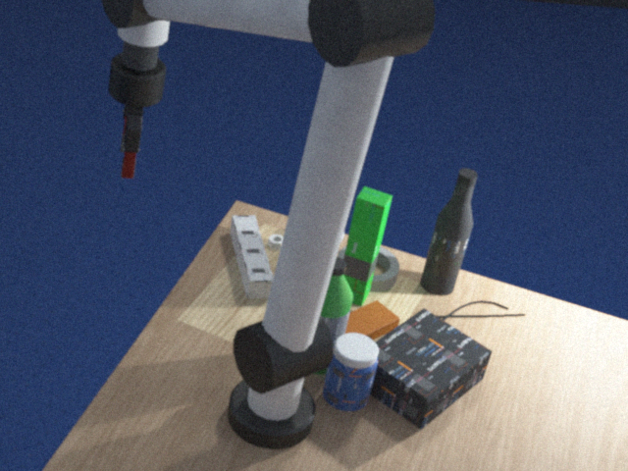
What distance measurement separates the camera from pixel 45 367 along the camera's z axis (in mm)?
2754

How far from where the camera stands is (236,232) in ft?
6.215

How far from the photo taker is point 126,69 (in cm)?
161.7

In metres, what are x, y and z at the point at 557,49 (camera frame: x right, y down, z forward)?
(1.068, -0.814, 4.856)

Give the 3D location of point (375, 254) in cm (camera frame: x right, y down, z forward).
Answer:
(9.9, 3.1, 179.4)

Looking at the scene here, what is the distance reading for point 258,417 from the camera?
1545 mm

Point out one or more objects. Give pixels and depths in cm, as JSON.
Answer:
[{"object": "jar", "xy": [350, 372], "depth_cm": 158.1}]

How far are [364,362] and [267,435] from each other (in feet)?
0.566

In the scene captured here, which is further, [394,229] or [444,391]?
[394,229]

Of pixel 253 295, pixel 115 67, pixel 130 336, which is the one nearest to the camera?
pixel 115 67

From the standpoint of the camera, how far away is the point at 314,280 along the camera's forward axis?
1.393m

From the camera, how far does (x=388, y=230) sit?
3492mm

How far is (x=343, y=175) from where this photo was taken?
4.241 feet

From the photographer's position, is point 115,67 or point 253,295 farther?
point 253,295

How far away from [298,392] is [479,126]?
9.085 feet

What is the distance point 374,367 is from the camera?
1.596 metres

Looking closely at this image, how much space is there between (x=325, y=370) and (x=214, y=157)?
207.7cm

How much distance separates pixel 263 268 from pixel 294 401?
335mm
